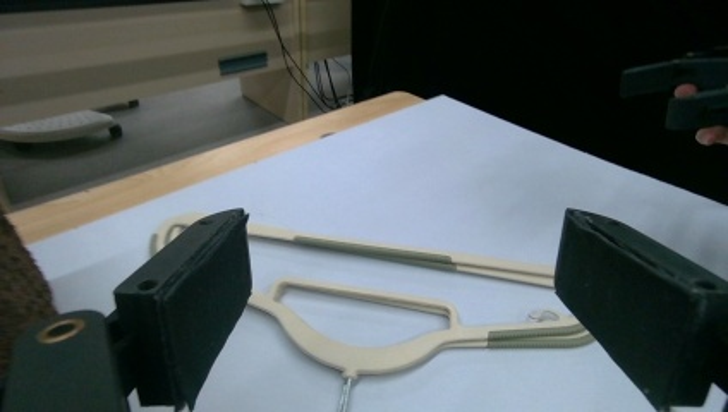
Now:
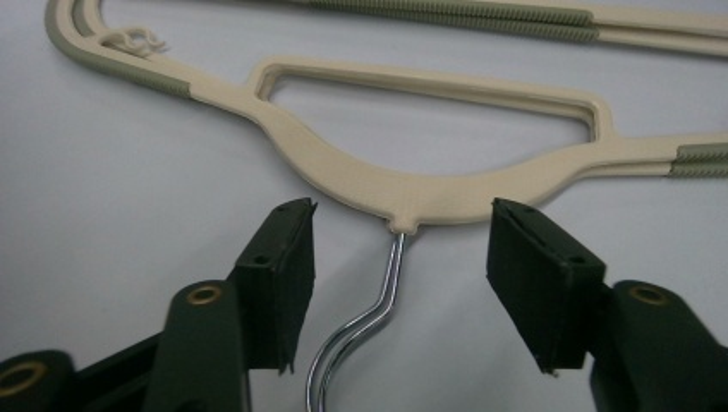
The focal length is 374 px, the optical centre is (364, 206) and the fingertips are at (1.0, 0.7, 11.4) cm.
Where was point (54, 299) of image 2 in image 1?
out of view
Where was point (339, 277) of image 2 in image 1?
[315, 404]
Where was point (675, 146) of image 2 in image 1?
[487, 331]
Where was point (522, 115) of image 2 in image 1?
[415, 313]
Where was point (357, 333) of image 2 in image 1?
out of view
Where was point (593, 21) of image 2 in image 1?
[452, 261]
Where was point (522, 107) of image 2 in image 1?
[415, 308]
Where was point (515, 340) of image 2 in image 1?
out of view
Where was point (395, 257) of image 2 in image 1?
[345, 393]
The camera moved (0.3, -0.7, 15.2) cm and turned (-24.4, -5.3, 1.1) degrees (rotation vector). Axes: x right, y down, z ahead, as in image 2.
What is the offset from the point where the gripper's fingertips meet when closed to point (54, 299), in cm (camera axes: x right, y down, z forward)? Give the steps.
Same point in image 1: out of view, so can't triangulate
Depth ≈ 13.2 cm
Right of the camera ≈ -11.1 cm
Down from the camera ≈ 3.3 cm
From the fingertips = (right, down, depth) − fingertips = (-11.1, 3.3, 13.2) − (1.0, 0.7, 11.4) = (-12.1, 2.6, 1.8) cm
If I closed now, would that point be between the fingertips? no
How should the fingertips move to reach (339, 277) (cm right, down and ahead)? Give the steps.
Same point in image 1: (315, 404)
Lens distortion: small
With the camera's turn undone = (315, 404) rotated by (24.4, 5.3, -1.1) degrees = (356, 229)
Parallax in y = 229 − 277 = -48 px
Pixels from centre = 229 − 206 = 23 px
Depth = (focal length × move down − pixels from centre × move ahead) ÷ parallax = (374 × (-0.7) − 23 × 15.2) ÷ (-48) = (-261.8 − 349.6) ÷ (-48) = -611.4 ÷ (-48) = 12.7 cm
Right of the camera = (x − centre x) × depth ÷ focal length = (339 − 364) × 12.7 ÷ 374 = -0.8 cm
Down from the camera = (y − centre y) × depth ÷ focal length = (277 − 206) × 12.7 ÷ 374 = 2.4 cm
From the fingertips = (right, down, depth) − fingertips = (-0.8, 2.4, 12.7) − (1.0, 0.7, 11.4) = (-1.8, 1.7, 1.3) cm
If I closed now, would that point be between the fingertips? no
